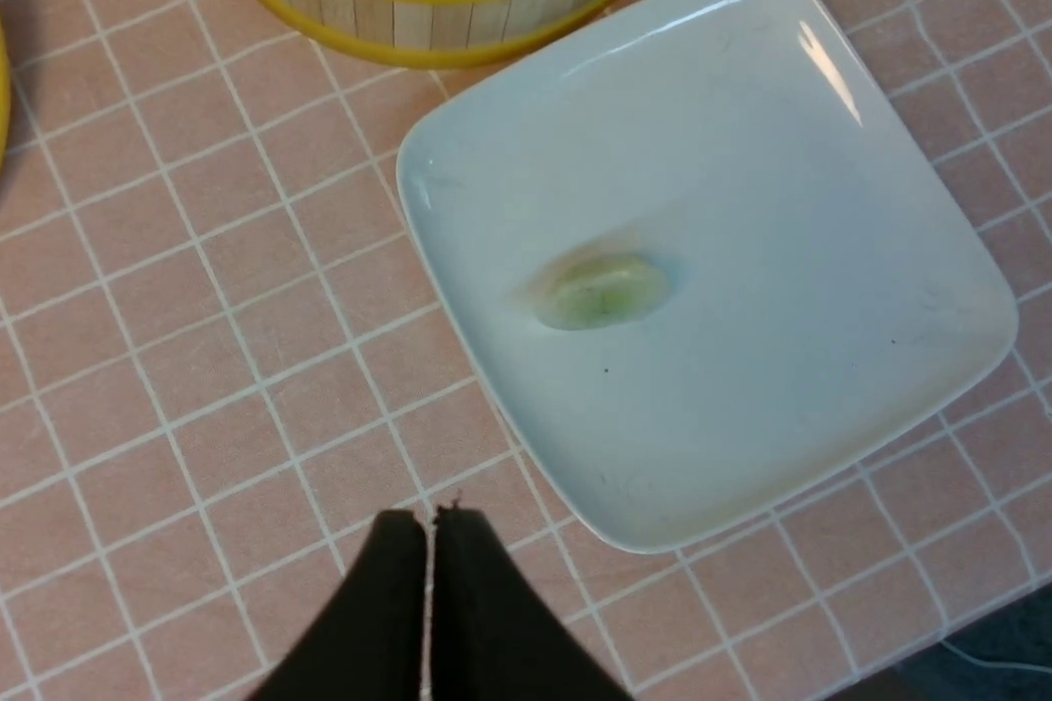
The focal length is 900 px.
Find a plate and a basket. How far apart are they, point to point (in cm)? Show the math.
Plate: at (692, 140), depth ≈ 45.1 cm
Basket: at (402, 21), depth ≈ 41.5 cm
Difference in the image plane ≈ 15.1 cm
Depth difference = 45.1 − 41.5 = 3.6 cm
Straight-line distance = √(difference in the image plane² + depth difference²) = √(15.1² + 3.6²) = 15.5 cm
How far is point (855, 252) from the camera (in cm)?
44.3
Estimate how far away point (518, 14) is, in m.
0.422
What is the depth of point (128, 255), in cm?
43.6
